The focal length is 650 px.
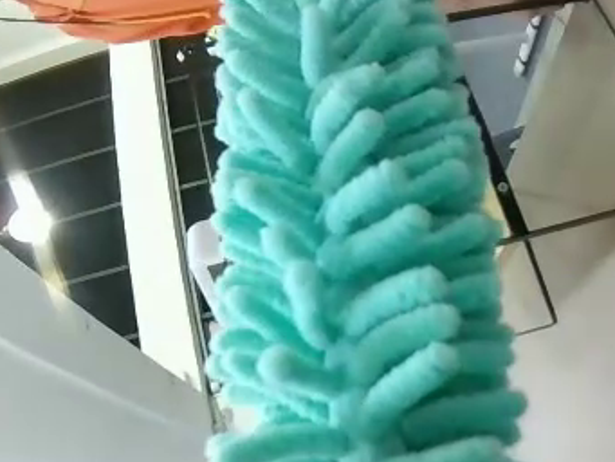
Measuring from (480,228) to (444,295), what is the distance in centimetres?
1.5

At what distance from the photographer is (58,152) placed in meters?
5.994

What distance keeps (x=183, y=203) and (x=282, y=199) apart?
598.4 centimetres

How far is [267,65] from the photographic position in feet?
0.427

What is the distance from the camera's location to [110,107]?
5998 mm

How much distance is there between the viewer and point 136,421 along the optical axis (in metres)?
4.177

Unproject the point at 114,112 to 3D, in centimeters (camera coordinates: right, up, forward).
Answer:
(-185.4, 113.9, 598.4)

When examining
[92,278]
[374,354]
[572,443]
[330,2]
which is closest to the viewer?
[374,354]

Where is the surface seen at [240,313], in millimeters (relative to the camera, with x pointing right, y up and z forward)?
(-12, -15, 116)

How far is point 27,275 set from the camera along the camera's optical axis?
3.292 m

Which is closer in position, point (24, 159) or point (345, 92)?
point (345, 92)

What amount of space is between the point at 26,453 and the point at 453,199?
120.44 inches

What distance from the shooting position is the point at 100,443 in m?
3.506

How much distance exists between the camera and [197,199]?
5.972 metres

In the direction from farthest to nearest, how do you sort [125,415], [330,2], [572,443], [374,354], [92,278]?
[92,278]
[125,415]
[572,443]
[330,2]
[374,354]

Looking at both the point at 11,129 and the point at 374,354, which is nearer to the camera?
the point at 374,354

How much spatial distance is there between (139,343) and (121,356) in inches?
60.78

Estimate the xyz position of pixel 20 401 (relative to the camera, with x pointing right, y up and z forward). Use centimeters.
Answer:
(-137.6, -78.7, 281.3)

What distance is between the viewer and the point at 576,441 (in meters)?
0.817

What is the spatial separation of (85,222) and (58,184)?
47.7 cm

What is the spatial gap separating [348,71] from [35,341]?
134.14 inches

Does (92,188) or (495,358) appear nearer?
(495,358)

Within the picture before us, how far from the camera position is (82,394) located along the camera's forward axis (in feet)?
11.463
